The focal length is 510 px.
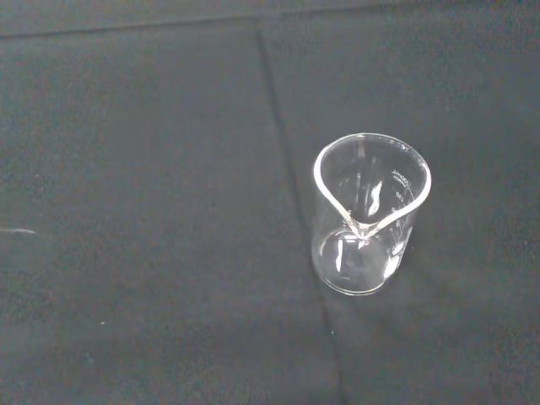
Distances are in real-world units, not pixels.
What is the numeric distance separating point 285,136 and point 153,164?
122 millimetres

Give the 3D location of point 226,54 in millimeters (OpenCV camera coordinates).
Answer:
(-49, -159, 551)

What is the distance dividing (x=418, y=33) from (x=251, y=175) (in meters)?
0.27

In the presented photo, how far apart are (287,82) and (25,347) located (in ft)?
1.09

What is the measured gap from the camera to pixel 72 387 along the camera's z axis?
0.34m

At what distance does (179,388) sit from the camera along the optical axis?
13.15 inches

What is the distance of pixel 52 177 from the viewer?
44.8cm

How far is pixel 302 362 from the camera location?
13.37 inches

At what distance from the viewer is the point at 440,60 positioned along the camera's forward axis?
21.26 inches

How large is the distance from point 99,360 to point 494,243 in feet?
0.98

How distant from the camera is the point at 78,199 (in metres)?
0.43

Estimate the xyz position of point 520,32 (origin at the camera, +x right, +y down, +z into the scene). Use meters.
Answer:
(0.271, -0.187, 0.570)

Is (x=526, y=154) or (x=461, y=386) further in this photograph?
(x=526, y=154)

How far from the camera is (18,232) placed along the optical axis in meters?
0.41

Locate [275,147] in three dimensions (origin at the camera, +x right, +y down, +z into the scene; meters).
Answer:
(0.003, -0.051, 0.467)

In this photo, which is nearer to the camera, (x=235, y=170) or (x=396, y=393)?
(x=396, y=393)

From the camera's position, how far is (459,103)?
0.50 meters

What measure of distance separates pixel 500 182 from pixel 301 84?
20.9 cm

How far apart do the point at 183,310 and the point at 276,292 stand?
6.7 cm

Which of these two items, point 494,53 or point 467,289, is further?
point 494,53

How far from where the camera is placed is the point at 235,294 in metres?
0.37
